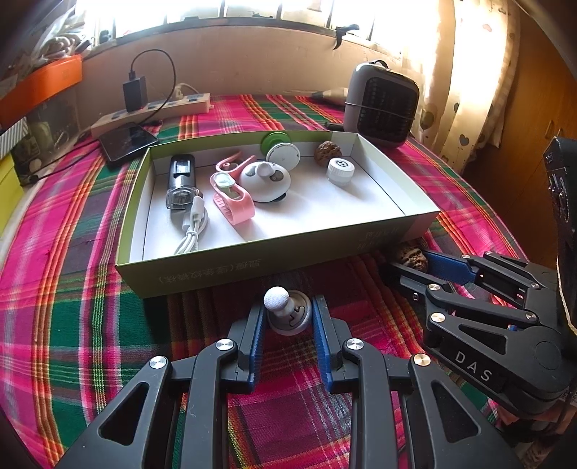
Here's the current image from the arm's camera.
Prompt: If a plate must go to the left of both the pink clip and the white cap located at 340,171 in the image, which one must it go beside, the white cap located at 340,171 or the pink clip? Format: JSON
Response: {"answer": "the pink clip"}

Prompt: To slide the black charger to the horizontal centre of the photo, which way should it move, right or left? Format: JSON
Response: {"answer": "right"}

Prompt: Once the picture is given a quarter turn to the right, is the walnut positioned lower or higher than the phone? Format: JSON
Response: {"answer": "lower"}

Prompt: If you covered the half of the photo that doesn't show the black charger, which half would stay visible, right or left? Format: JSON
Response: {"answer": "left"}

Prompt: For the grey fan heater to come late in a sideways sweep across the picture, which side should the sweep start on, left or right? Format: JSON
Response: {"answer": "left"}

